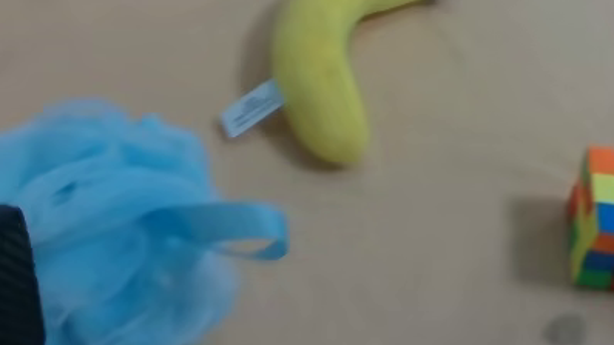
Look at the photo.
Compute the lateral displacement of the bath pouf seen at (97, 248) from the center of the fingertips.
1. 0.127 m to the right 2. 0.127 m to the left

2

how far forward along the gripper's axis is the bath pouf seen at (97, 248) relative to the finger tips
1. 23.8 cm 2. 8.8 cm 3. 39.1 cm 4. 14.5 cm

1

